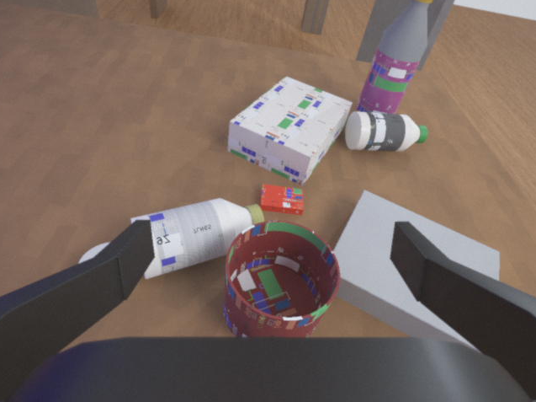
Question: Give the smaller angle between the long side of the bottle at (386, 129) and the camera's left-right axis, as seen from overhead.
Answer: approximately 8 deg

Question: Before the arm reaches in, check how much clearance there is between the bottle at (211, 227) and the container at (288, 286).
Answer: approximately 1.4cm

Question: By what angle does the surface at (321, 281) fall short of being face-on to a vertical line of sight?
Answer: approximately 89 deg

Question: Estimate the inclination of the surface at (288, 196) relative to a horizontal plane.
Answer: approximately 0 deg

